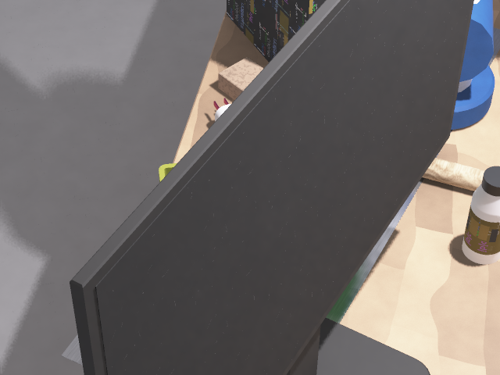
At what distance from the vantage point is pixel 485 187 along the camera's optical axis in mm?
1141

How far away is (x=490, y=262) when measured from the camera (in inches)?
47.25

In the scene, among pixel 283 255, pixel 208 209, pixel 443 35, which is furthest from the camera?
pixel 443 35

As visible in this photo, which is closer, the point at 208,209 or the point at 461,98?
the point at 208,209

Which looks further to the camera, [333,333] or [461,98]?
[461,98]

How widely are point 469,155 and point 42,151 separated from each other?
110.9 centimetres

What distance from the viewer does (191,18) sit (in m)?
2.51

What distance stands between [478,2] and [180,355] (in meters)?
0.70

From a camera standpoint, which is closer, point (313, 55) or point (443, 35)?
point (313, 55)

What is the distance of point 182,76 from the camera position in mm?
2376

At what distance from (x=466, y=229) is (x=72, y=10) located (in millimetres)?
1530

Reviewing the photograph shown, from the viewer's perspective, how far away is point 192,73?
2.38 meters

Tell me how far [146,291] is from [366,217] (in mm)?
378

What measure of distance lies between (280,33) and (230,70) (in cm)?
7.4

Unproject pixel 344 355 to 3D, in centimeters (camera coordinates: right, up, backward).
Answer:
(9.1, -16.1, -110.6)

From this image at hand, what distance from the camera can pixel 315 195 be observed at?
822 mm

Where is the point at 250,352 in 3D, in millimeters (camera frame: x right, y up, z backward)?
(0, -118, -825)

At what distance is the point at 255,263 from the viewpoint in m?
0.76

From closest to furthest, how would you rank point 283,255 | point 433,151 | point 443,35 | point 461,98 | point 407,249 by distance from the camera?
point 283,255 < point 443,35 < point 433,151 < point 407,249 < point 461,98

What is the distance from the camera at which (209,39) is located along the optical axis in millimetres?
2462

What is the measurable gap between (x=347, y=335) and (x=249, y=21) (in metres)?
0.48

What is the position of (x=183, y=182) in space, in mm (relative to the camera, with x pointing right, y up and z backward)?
(-35, 3, -613)

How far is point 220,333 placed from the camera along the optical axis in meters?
0.75
